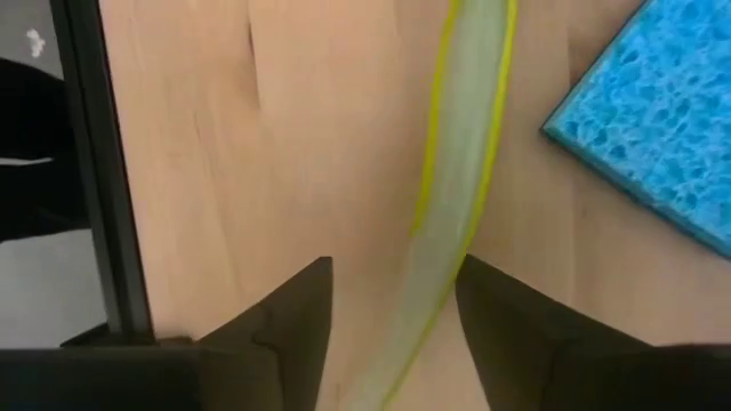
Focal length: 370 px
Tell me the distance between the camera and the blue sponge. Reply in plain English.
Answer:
Looks like 3.4 inches.
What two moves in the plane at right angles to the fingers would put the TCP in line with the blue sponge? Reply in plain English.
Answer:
Jog 2.1 inches to the right and 1.8 inches up.
